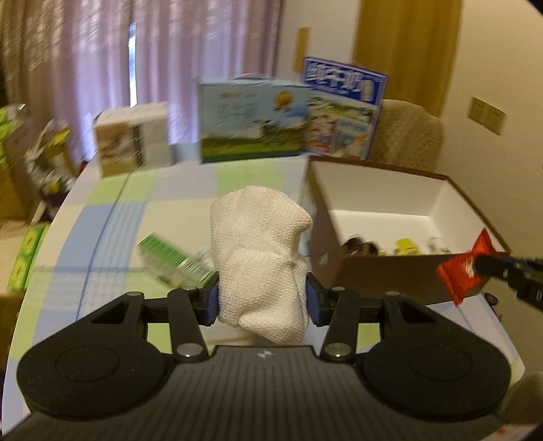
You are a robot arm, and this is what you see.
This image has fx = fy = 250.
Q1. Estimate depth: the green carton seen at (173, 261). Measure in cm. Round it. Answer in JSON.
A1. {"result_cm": 30}

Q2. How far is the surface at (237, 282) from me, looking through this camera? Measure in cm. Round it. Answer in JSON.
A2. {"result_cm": 12}

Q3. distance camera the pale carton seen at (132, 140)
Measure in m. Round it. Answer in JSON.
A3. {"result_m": 0.50}

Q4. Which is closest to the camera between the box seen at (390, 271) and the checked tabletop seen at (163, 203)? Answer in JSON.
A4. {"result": "box"}

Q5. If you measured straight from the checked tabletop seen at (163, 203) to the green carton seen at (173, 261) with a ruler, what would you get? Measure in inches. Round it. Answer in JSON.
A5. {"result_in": 8}

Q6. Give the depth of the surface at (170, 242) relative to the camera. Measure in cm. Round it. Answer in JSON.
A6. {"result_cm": 40}

